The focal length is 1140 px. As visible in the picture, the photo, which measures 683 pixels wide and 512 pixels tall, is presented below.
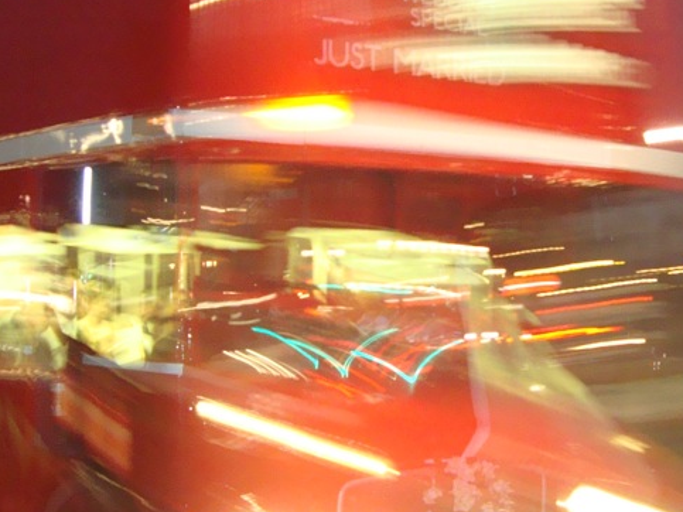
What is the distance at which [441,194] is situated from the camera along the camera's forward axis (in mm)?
4659

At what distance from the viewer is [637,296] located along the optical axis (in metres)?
6.01

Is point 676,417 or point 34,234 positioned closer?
point 34,234

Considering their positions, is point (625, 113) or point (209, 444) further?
point (625, 113)

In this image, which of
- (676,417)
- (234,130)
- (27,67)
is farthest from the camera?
(676,417)

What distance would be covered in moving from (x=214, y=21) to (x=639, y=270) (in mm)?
2658

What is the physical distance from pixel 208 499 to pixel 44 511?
0.82m

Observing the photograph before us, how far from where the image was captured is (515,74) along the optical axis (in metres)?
4.72

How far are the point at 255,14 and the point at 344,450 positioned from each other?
160 centimetres

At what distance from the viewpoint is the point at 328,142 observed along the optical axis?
13.6 ft

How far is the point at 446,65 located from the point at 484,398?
1380 mm

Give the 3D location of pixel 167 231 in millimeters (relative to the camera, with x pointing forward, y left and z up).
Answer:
(4097, 609, 85)

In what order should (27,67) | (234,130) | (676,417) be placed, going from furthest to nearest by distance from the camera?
(676,417) → (27,67) → (234,130)

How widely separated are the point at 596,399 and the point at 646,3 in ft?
6.30

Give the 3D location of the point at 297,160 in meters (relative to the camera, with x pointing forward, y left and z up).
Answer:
(4.14, 0.15, 0.34)

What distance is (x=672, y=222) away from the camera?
5.38 meters

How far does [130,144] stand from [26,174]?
0.63 meters

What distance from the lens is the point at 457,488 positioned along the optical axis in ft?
14.3

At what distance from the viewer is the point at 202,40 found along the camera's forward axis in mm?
4070

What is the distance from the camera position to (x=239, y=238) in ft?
13.7

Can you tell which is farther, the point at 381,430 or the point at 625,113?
the point at 625,113

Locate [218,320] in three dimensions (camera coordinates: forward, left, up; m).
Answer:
(4.17, 0.44, -0.23)

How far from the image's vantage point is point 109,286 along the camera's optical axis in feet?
14.2
